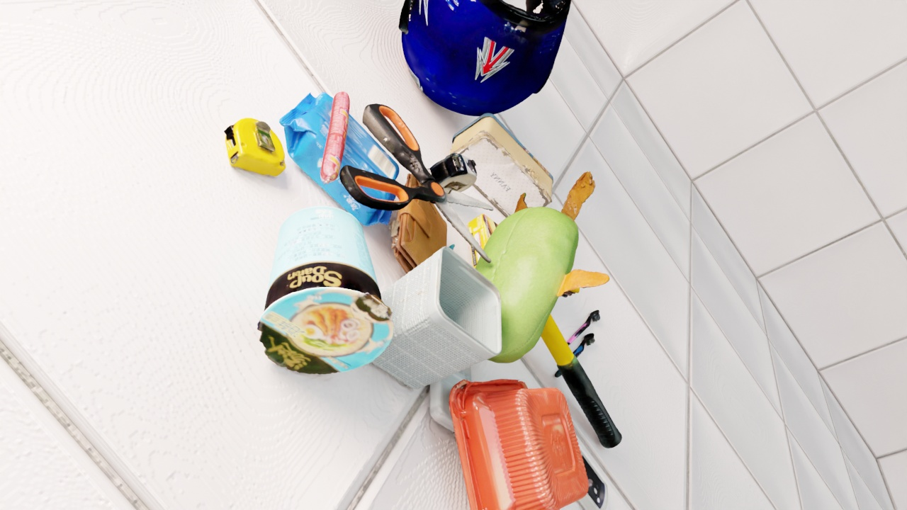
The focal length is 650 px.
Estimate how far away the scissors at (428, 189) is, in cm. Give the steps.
Edge pixels: (341, 182), (481, 247)
Physical size across the line of sight ≈ 17.0 cm
Size in the image = √((481 - 341)² + (247 - 182)²) = 154 px
Depth = focal length × physical size / size in the image = 650 × 17.0 / 154 = 71.8 cm
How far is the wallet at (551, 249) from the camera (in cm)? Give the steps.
Edge pixels: (552, 208), (552, 303)
Physical size across the line of sight ≈ 14.3 cm
Size in the image = 303 - 208 = 95 px
Depth = focal length × physical size / size in the image = 650 × 14.3 / 95 = 97.8 cm
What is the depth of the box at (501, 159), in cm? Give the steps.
Edge pixels: (468, 124), (545, 206)
Physical size across the line of sight ≈ 17.3 cm
Size in the image = √((545 - 468)² + (206 - 124)²) = 112 px
Depth = focal length × physical size / size in the image = 650 × 17.3 / 112 = 100.4 cm
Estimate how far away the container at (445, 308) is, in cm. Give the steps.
Edge pixels: (439, 249), (438, 381)
Physical size across the line of sight ≈ 13.1 cm
Size in the image = √((439 - 438)² + (381 - 249)²) = 132 px
Depth = focal length × physical size / size in the image = 650 × 13.1 / 132 = 64.5 cm
